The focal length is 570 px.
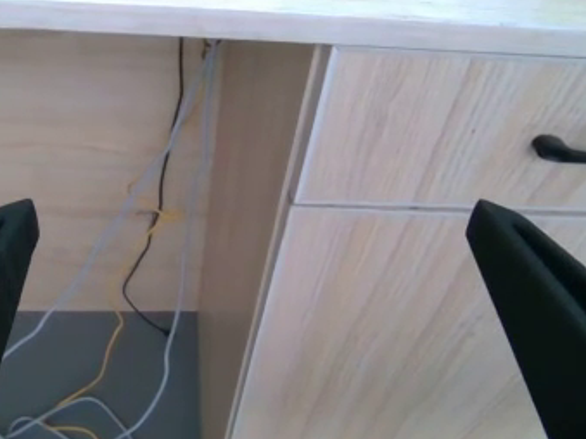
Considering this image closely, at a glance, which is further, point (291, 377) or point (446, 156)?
point (291, 377)

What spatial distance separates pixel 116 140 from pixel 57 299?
461 millimetres

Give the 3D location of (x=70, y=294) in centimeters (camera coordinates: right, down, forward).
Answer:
(-48.2, 16.4, 115.8)

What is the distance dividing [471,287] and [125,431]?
0.768m

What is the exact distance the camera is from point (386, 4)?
360 mm

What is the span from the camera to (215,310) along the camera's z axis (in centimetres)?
85.1

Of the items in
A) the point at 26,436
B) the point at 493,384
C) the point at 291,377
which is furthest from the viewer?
the point at 26,436

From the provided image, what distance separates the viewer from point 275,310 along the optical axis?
1.718 feet

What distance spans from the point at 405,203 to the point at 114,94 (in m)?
0.539

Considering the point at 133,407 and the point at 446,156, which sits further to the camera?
the point at 133,407

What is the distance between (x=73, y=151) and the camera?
90.4 centimetres

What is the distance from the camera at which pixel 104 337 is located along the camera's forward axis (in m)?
1.149

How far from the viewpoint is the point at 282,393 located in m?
0.622

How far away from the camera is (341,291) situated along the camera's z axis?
1.701ft

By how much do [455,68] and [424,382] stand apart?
1.261 feet

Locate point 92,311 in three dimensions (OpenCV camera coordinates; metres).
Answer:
(-0.439, 0.204, 1.177)

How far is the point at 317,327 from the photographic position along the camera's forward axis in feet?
1.798

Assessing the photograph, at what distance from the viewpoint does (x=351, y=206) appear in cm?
47.4

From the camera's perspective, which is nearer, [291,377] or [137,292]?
[291,377]

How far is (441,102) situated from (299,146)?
101 mm

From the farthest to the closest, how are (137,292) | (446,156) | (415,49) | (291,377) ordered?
(137,292) > (291,377) > (446,156) > (415,49)

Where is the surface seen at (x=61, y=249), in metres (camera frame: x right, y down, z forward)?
(-0.459, 0.062, 1.064)

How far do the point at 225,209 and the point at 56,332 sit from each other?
2.000 feet
